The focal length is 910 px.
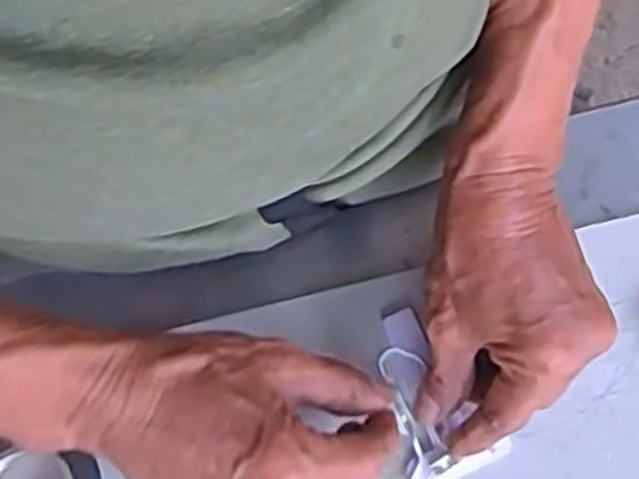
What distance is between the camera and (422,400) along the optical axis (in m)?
0.45

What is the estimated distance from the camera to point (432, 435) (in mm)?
457

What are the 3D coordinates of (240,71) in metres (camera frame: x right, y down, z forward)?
(-0.023, -0.050, 0.273)

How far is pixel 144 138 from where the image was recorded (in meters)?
0.29

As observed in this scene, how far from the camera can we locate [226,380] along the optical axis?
0.39 meters

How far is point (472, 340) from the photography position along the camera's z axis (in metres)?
0.40

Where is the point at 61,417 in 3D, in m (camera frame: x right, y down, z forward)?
(-0.097, 0.067, 0.391)

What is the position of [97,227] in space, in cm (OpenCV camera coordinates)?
(-7.4, -0.6, 33.3)

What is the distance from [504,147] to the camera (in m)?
0.38

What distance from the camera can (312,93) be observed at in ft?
0.98

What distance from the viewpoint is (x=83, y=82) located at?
26.3cm

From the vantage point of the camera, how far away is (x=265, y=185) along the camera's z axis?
0.34m
